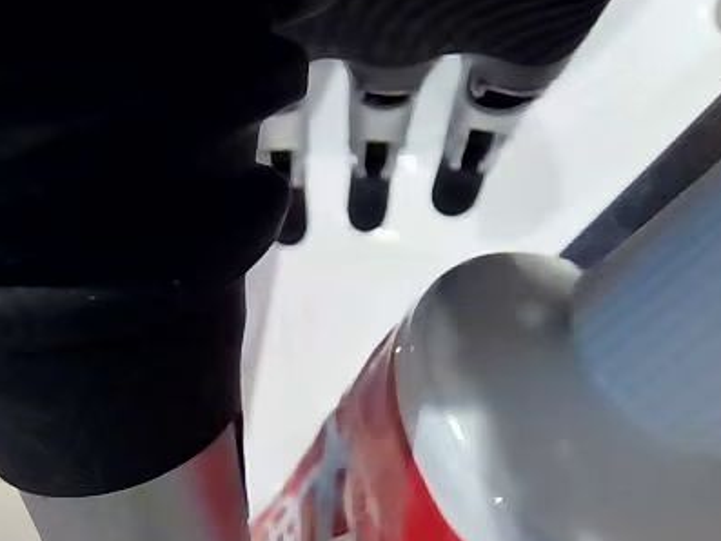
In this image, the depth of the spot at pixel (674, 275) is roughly 6.7 centimetres.
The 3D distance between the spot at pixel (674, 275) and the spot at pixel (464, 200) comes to 11.1 centimetres.
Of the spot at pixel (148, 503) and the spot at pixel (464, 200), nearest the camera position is the spot at pixel (148, 503).
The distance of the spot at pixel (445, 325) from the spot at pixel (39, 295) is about 5.5 centimetres.
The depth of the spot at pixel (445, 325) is 8.3 centimetres.
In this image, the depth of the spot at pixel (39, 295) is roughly 5.4 centimetres.
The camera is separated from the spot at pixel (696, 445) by 7.0 centimetres.
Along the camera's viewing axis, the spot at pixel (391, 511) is 8.3 centimetres out.
